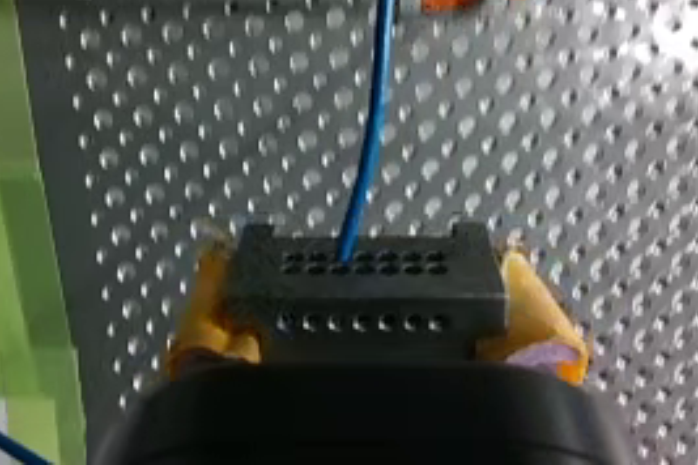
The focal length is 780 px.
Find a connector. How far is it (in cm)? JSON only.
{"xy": [364, 275], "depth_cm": 12.0}
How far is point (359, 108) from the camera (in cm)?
38.7
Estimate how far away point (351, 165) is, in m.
0.392
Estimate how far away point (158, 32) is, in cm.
38.3
